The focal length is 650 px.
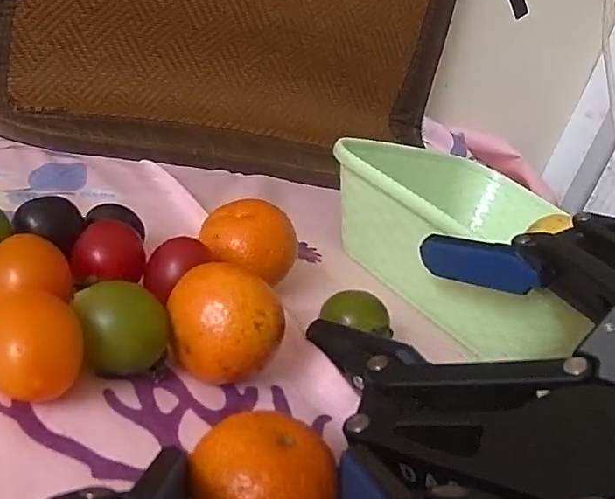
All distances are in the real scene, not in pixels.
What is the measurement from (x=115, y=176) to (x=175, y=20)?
0.525 ft

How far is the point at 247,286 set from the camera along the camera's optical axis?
7.90 inches

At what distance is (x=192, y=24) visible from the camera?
17.52 inches

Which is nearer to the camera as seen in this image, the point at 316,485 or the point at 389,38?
the point at 316,485

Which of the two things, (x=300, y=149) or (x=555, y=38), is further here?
(x=555, y=38)

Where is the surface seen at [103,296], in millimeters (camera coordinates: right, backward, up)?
(-61, -187, -14)

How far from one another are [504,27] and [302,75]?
0.242 metres

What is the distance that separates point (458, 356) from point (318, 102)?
28.9cm

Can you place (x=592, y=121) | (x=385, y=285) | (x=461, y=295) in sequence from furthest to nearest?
(x=592, y=121)
(x=385, y=285)
(x=461, y=295)

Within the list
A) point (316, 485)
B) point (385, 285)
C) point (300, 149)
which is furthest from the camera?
point (300, 149)

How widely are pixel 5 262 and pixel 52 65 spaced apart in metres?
0.271

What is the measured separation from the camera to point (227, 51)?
1.545 feet

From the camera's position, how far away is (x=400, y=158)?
0.399 meters

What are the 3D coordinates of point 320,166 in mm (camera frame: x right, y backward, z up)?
(10, -465, 60)

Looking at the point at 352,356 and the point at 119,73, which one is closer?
the point at 352,356

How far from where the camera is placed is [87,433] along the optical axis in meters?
0.170

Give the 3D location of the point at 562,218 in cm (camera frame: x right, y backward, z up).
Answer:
(14.0, -34.0, 1.9)

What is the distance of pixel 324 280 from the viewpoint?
310 millimetres

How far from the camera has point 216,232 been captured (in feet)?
0.848

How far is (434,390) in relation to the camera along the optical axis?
0.180 m

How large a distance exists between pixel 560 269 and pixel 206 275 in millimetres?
124

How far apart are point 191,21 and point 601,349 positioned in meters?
0.372

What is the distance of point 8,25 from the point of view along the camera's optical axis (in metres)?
0.387
